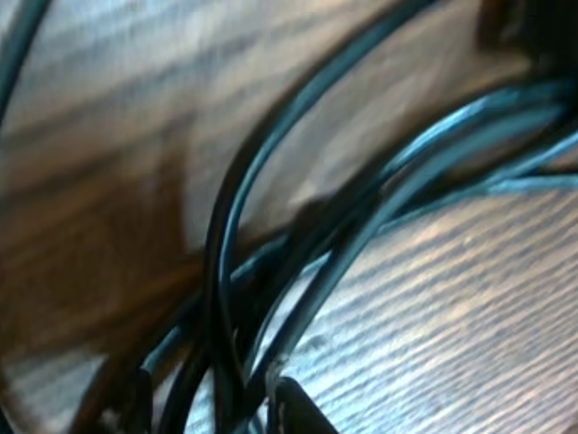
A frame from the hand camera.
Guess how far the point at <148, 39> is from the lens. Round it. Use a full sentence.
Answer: Measured from the camera, the point at <148, 39> is 10 cm away.
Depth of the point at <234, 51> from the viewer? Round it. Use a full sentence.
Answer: The distance between the lens and the point at <234, 51> is 10 cm.
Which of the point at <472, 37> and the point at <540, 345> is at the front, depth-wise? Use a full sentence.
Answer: Comparing the point at <472, 37> with the point at <540, 345>, the nearer to the camera is the point at <472, 37>.
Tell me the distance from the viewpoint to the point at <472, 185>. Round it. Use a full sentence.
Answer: By my estimate, the point at <472, 185> is 12 cm from the camera.
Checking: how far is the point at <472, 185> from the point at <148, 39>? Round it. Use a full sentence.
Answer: The distance of the point at <472, 185> from the point at <148, 39> is about 7 cm.
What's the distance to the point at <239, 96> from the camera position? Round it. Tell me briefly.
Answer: The point at <239, 96> is at a depth of 10 cm.
